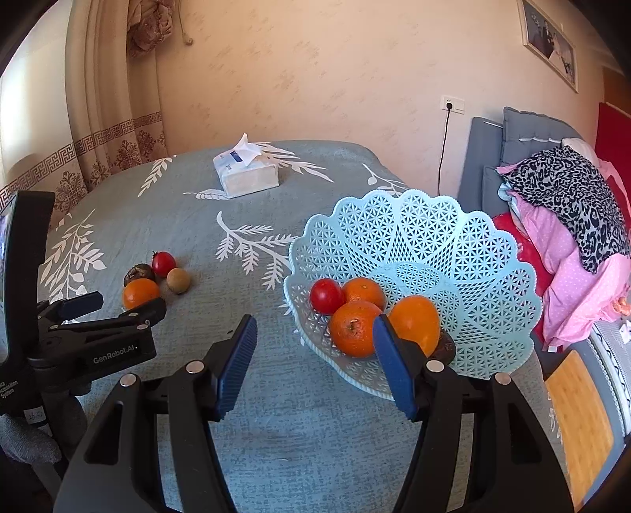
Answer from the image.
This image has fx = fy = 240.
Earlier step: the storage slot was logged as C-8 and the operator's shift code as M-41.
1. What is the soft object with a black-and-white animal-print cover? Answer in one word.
Pillow
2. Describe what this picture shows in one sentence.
Black gripper jaws with blue pads reach over a cloth-covered table holding a pale blue lattice basket of fruit, with more produce and a tissue pack nearby and a bed to the right.
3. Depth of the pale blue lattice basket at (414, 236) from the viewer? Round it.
Its depth is about 0.25 metres.
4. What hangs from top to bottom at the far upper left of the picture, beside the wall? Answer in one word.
Curtain
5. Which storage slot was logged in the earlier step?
Slot C-8
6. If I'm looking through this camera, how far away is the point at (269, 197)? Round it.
About 0.37 metres.
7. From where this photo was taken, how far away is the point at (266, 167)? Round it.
Its depth is about 0.37 metres.
